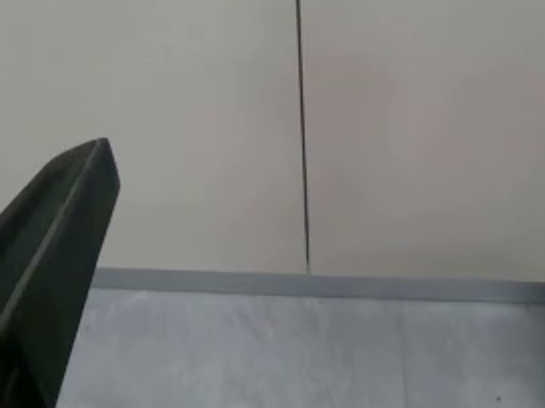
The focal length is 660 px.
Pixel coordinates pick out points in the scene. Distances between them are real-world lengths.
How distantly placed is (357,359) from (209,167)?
327mm

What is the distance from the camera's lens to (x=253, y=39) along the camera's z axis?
585mm

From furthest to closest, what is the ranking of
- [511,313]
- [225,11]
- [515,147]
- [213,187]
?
[511,313], [213,187], [515,147], [225,11]

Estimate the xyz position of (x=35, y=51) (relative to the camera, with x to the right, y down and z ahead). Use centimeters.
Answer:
(-22.1, -14.4, 62.1)

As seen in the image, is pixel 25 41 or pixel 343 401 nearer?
pixel 25 41

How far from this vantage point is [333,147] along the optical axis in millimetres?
665

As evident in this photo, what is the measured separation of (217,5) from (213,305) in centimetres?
46.7

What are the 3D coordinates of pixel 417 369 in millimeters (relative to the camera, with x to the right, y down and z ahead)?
(184, 208, 826)

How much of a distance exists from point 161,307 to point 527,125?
54.2cm

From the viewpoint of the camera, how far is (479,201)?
2.284 ft

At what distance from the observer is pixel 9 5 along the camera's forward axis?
1.934ft

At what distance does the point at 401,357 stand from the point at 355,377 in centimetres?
6.6

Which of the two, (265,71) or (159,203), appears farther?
(159,203)

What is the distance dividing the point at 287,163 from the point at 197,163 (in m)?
0.096

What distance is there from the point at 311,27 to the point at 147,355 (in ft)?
1.634

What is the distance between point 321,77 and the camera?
60.7 cm

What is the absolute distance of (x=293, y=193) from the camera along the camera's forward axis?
71.8cm

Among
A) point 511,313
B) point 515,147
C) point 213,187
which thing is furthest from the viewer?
point 511,313

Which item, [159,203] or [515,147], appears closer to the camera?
[515,147]

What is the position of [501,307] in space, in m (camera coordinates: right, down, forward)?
(0.311, 0.139, 0.878)

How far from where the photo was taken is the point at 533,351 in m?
0.831

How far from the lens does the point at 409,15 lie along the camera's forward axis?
55.2 cm

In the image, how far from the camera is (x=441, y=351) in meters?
0.840
